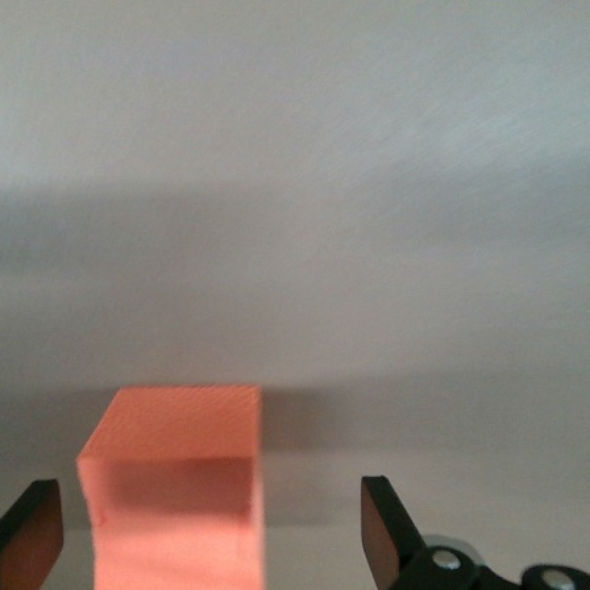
Question: Compute the left/right, up/down and forward/back components of the move to the orange block, in the hand frame. (in m)
Answer: 0.013 left, 0.009 up, 0.000 forward

